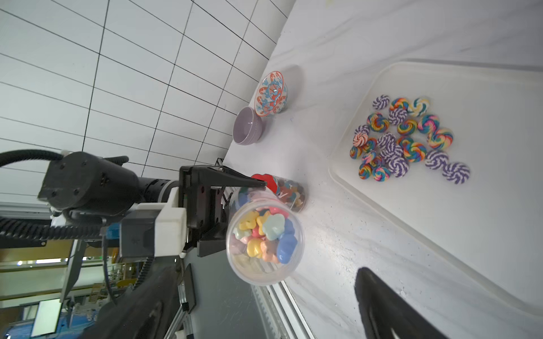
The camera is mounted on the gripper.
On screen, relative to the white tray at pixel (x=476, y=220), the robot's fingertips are lower.
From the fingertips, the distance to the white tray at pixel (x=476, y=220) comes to 29.4 cm.
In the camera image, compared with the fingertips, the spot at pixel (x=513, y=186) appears higher.
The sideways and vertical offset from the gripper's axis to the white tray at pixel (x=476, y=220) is 25.9 cm right and 6.9 cm down.
